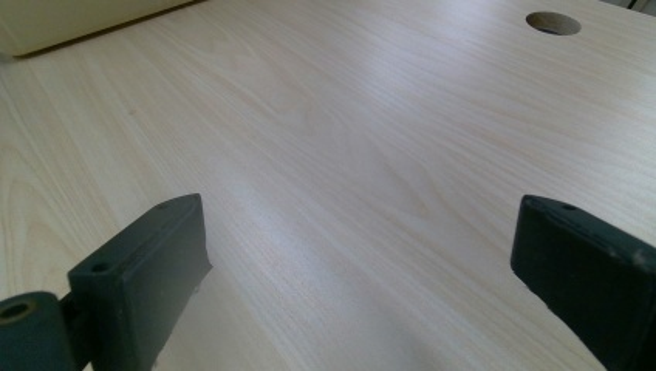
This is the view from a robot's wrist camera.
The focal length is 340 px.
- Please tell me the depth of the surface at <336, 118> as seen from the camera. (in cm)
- 24.3 cm
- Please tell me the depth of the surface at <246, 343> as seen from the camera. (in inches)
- 5.9 in
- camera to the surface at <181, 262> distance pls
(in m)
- 0.077 m
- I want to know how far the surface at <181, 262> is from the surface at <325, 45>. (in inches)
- 10.7 in
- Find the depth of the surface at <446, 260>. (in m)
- 0.172 m
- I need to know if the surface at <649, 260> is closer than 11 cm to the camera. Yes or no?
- yes
